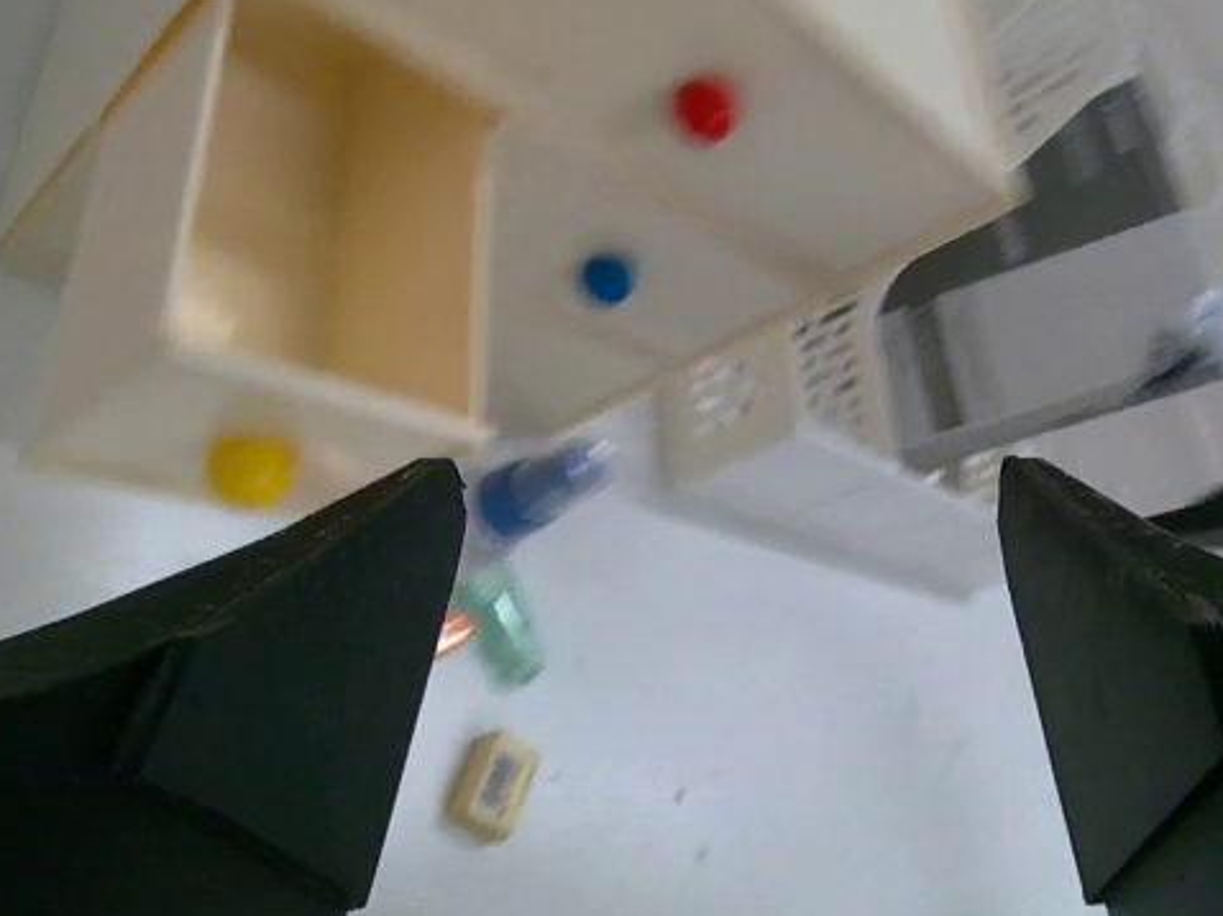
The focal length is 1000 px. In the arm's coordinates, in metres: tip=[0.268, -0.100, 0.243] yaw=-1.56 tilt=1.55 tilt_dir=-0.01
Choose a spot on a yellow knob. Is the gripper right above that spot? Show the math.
Yellow knob: at (252, 469)
Going straight down, the gripper lands at: (78, 775)
Offset right in the picture ≈ -0.024 m (measured parallel to the ground, though from here the point appears right of the landing spot)
Offset up in the picture ≈ 0.040 m
Picture right, in the arm's axes = (cos(yaw), sin(yaw)) = (cos(-1.56), sin(-1.56)) = (0.011, -1.000)
Picture up, in the arm's axes = (-sin(yaw), cos(yaw)) = (1.000, 0.011)
Move = offset right * picture right + offset up * picture up = -0.024 * (0.011, -1.000) + 0.040 * (1.000, 0.011) = (0.040, 0.024) m
Goal = tip + move = (0.268, -0.100) + (0.040, 0.024) = (0.308, -0.076) m
Distance to move = sqrt(0.040^2 + 0.024^2) = 0.047 m
Lined up (within 0.02 m)? 0.047 >= 0.02, so no
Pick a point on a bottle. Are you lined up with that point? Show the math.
Bottle: at (525, 495)
Going straight down, the gripper lands at: (78, 775)
Offset right in the picture ≈ 0.055 m
Offset up in the picture ≈ 0.071 m
Picture right, in the arm's axes = (cos(yaw), sin(yaw)) = (cos(-1.56), sin(-1.56)) = (0.011, -1.000)
Picture up, in the arm's axes = (-sin(yaw), cos(yaw)) = (1.000, 0.011)
Move = offset right * picture right + offset up * picture up = 0.055 * (0.011, -1.000) + 0.071 * (1.000, 0.011) = (0.072, -0.054) m
Goal = tip + move = (0.268, -0.100) + (0.072, -0.054) = (0.340, -0.154) m
Distance to move = sqrt(0.072^2 + (-0.054)^2) = 0.090 m
Lined up (within 0.02 m)? 0.090 >= 0.02, so no
